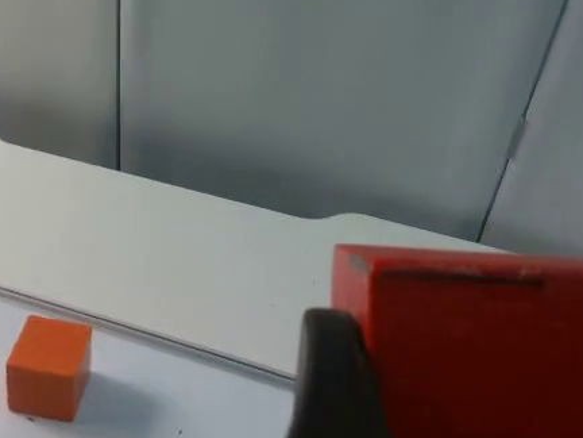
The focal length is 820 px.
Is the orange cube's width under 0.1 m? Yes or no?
Yes

